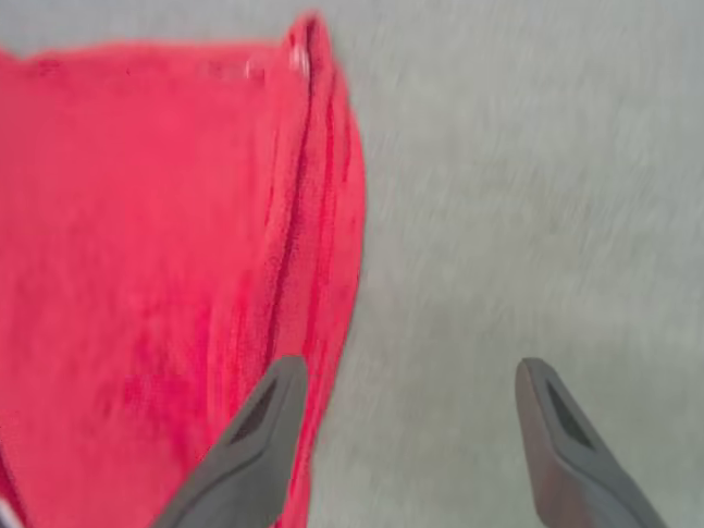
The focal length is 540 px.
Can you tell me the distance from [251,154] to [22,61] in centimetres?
11.4

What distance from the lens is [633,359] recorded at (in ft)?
0.603

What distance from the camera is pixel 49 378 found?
7.66 inches

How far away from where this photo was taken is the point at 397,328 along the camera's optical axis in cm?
20.0

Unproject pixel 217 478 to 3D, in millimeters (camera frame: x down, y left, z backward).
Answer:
(30, 19, -76)

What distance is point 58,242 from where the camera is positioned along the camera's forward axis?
0.694ft

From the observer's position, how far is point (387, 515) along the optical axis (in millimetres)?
185

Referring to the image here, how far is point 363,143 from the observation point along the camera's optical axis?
0.719 ft

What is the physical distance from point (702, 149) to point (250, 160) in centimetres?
18.3

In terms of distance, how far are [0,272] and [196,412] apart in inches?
3.56

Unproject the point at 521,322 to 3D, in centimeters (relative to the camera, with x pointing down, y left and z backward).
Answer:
(2.2, -6.3, -19.3)

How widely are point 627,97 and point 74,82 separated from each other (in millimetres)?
233

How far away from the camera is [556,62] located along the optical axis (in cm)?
22.4

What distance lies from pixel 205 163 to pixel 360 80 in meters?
0.073

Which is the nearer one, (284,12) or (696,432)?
(696,432)

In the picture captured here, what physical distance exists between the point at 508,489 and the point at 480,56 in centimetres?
17.4

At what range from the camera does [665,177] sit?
0.671 feet

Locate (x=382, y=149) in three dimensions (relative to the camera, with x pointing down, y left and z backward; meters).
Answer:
(-0.046, -0.013, -0.218)

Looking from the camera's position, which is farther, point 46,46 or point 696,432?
point 46,46

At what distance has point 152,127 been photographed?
0.746ft
